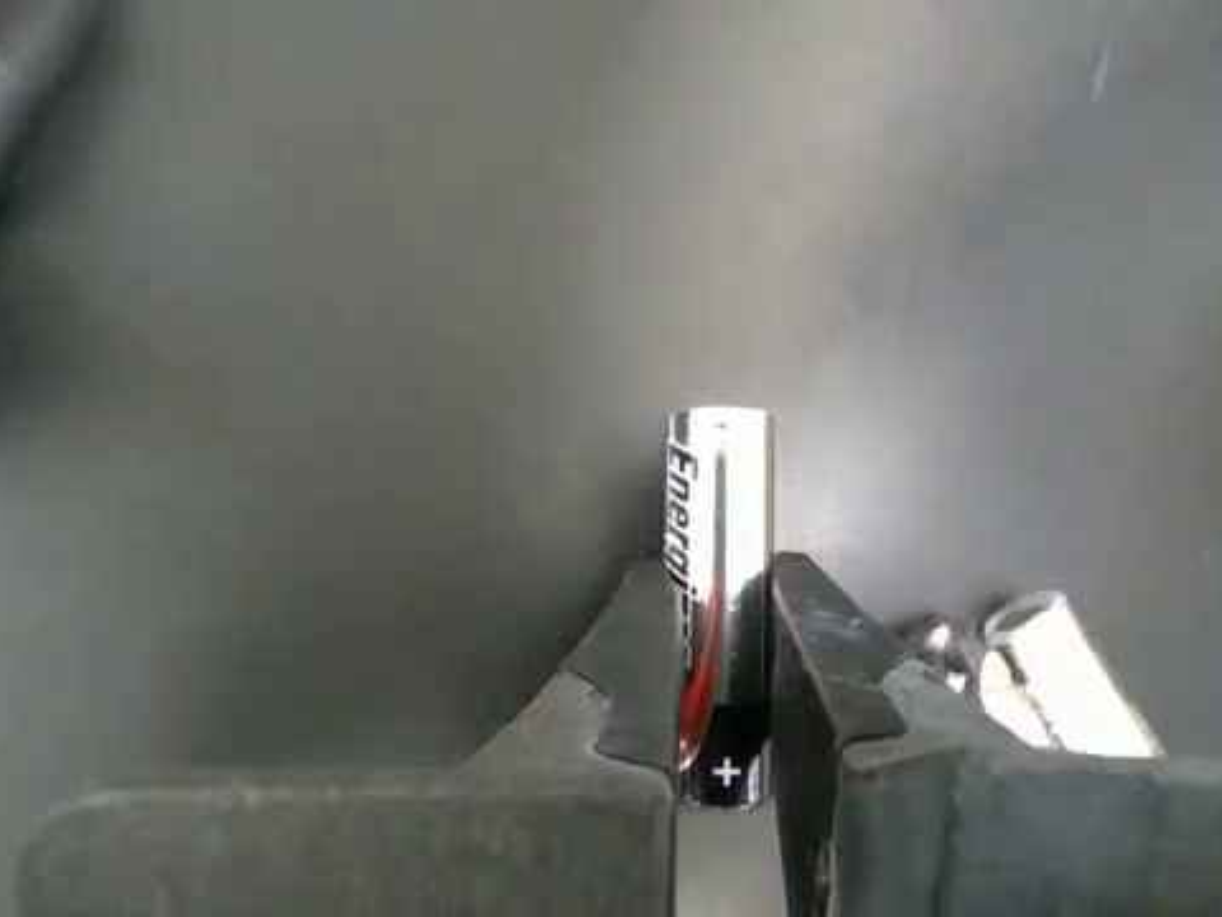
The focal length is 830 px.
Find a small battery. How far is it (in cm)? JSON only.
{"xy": [719, 436], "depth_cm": 11.1}
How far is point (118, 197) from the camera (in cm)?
14.2
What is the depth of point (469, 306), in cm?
14.6
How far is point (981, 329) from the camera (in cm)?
15.6
